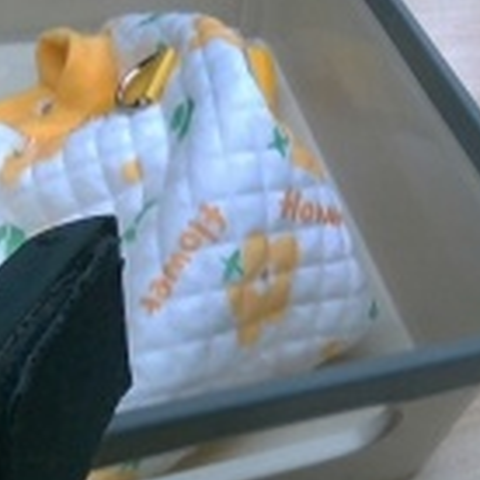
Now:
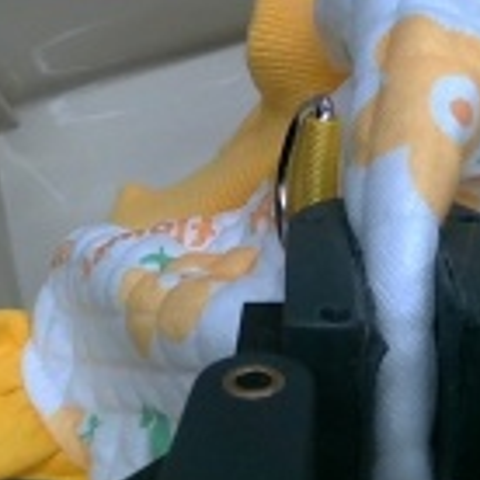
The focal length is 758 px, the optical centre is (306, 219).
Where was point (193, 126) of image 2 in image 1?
hidden
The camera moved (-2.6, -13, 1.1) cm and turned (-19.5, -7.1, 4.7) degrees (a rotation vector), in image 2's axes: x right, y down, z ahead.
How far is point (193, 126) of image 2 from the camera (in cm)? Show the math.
Same point in image 1: hidden, so can't triangulate
Depth: about 30.4 cm
